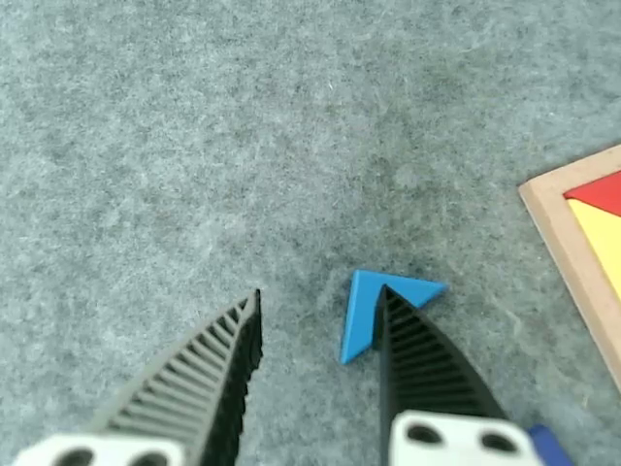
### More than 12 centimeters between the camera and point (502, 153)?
yes

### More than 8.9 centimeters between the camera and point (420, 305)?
yes

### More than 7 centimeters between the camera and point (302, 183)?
yes

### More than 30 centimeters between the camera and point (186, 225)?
no

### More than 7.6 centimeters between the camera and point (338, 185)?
yes

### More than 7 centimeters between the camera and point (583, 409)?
yes

